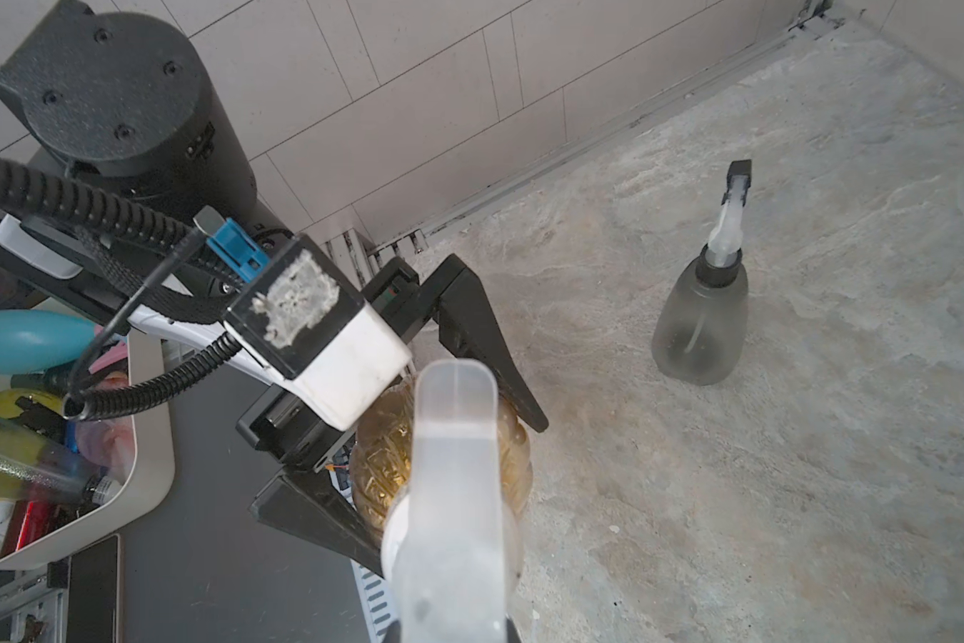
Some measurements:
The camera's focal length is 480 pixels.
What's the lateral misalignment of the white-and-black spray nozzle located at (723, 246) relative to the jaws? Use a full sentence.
To line the gripper up with the white-and-black spray nozzle located at (723, 246), it needs to move 212mm right.
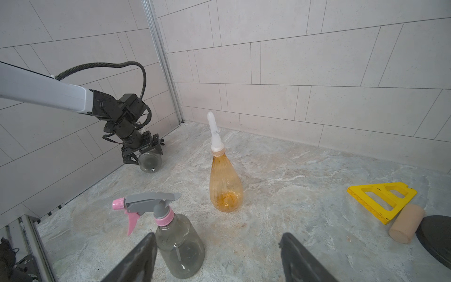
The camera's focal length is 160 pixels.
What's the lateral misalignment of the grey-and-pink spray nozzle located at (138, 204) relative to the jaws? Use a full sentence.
To line the gripper up with the grey-and-pink spray nozzle located at (138, 204), it needs to move 121mm left.
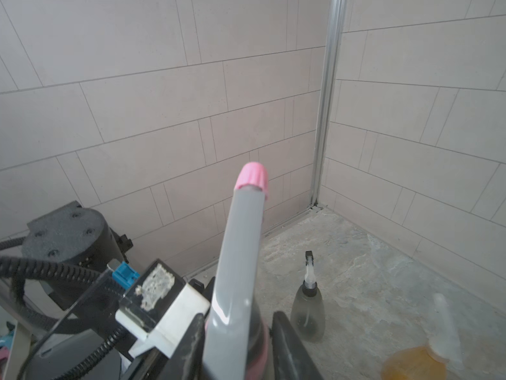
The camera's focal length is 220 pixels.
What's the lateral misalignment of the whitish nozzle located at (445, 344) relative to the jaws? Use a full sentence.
To line the gripper up with the whitish nozzle located at (445, 344), it needs to move 308mm right.
